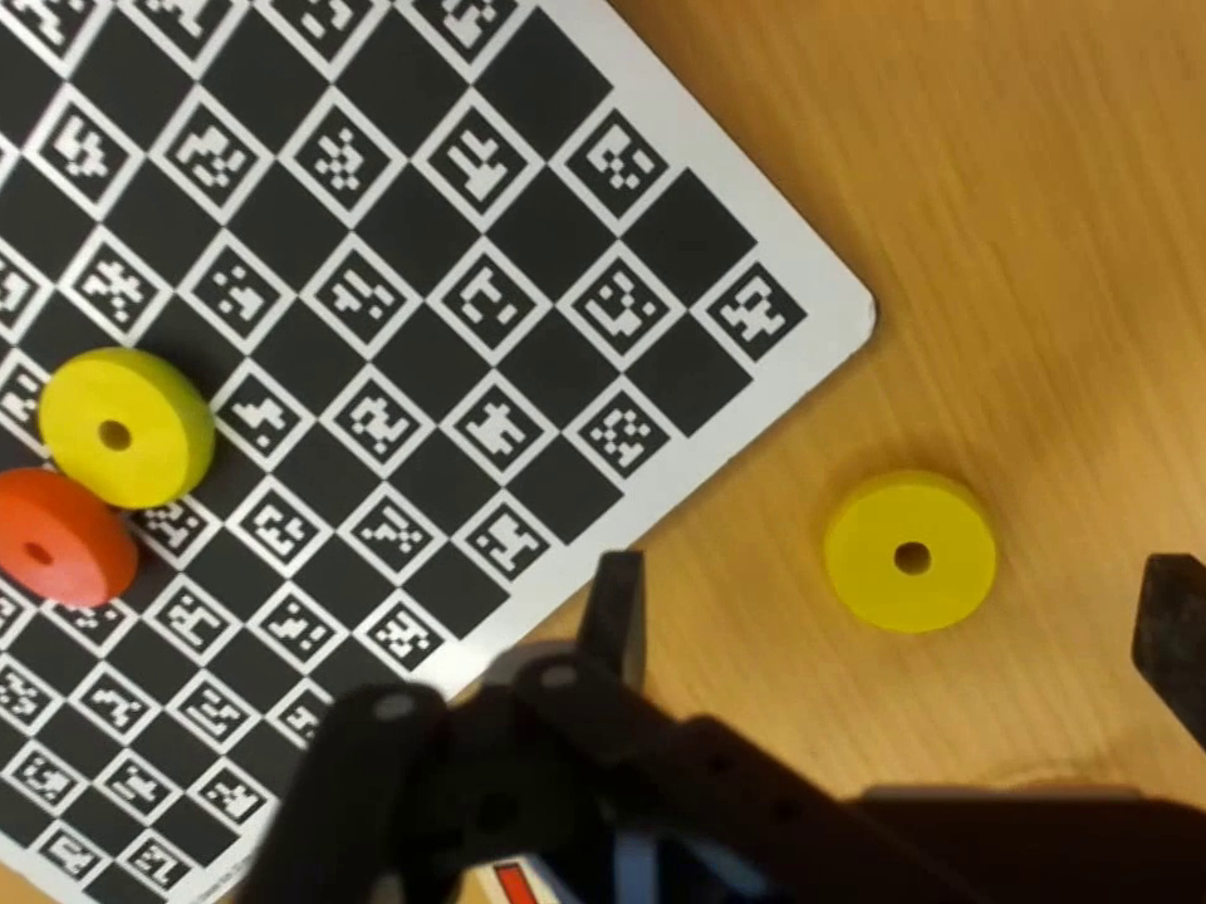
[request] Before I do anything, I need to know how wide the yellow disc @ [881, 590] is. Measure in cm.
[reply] 3.7 cm
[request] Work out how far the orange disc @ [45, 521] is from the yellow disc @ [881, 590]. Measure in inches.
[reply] 7.3 in
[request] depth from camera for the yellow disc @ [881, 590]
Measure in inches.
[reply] 7.9 in
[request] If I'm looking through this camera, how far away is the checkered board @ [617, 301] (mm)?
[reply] 189 mm
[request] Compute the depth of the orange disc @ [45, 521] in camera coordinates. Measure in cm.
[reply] 20.4 cm
